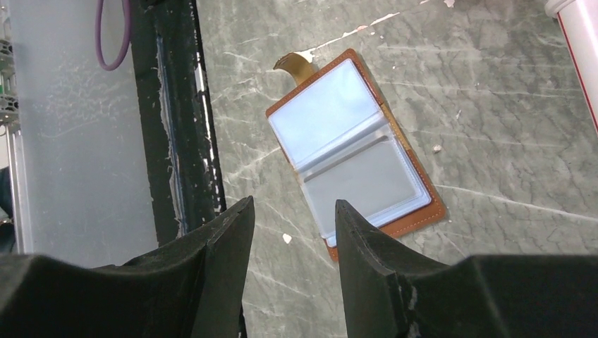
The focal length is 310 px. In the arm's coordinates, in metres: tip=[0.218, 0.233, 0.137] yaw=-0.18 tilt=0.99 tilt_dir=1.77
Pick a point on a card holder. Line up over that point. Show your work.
Card holder: pixel (350, 155)
Going straight down, the gripper lands at: (368, 192)
Error right in the picture: about -0.016 m
Error up in the picture: about 0.032 m
Picture right, in the arm's axes = (cos(yaw), sin(yaw)) = (cos(-0.18), sin(-0.18)) = (0.984, -0.179)
Picture up, in the arm's axes = (-sin(yaw), cos(yaw)) = (0.179, 0.984)
Move = error right * picture right + error up * picture up = -0.016 * (0.984, -0.179) + 0.032 * (0.179, 0.984) = (-0.010, 0.034) m
New position = tip + move = (0.218, 0.233) + (-0.010, 0.034) = (0.208, 0.267) m
Length of the move = sqrt((-0.010)^2 + 0.034^2) = 0.035 m
Already lined up (within 0.02 m)? 0.035 >= 0.02, so no
